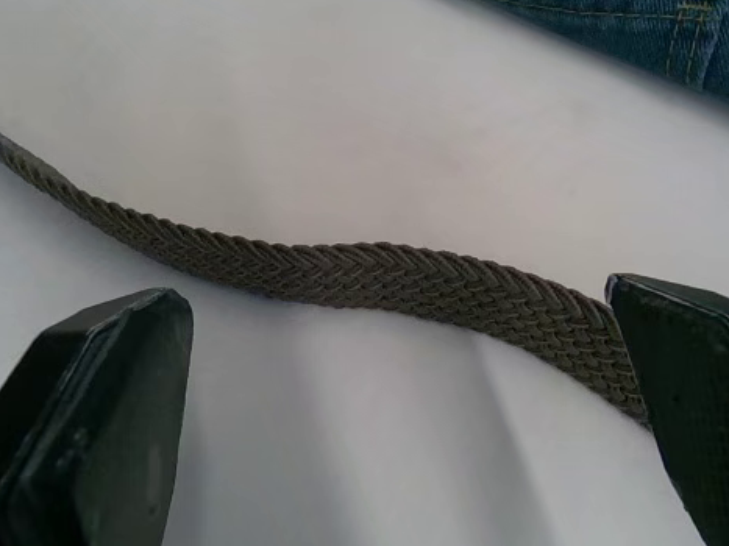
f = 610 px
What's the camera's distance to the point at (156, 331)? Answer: 8.3 centimeters
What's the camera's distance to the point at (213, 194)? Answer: 15.7 centimeters
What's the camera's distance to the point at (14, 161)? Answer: 14.2 centimeters
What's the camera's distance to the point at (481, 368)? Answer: 13.5 centimeters
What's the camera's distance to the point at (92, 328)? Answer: 7.0 centimeters
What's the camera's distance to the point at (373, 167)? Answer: 16.5 centimeters
